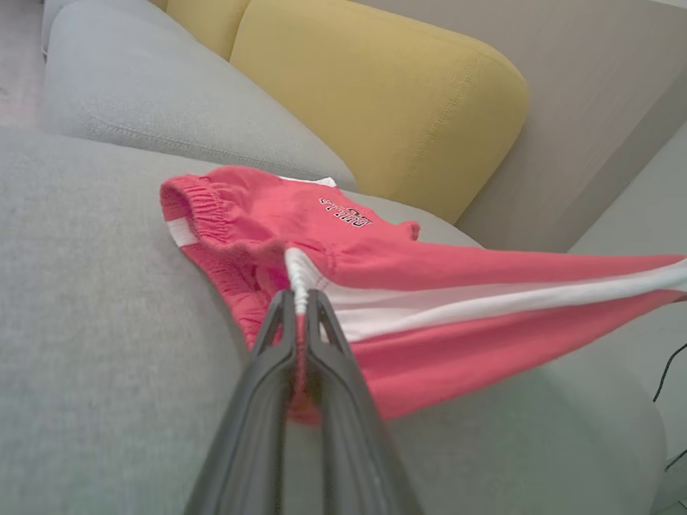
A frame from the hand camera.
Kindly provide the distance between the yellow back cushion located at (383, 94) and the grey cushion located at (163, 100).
around 48.6 centimeters
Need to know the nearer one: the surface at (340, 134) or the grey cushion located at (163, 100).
the grey cushion located at (163, 100)
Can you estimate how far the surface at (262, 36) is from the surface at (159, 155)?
around 115.2 centimeters
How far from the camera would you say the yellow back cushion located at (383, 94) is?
around 81.8 centimeters
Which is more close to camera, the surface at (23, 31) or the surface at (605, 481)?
the surface at (605, 481)
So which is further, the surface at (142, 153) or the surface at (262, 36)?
the surface at (262, 36)
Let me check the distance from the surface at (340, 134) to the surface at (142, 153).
around 65.7 centimeters
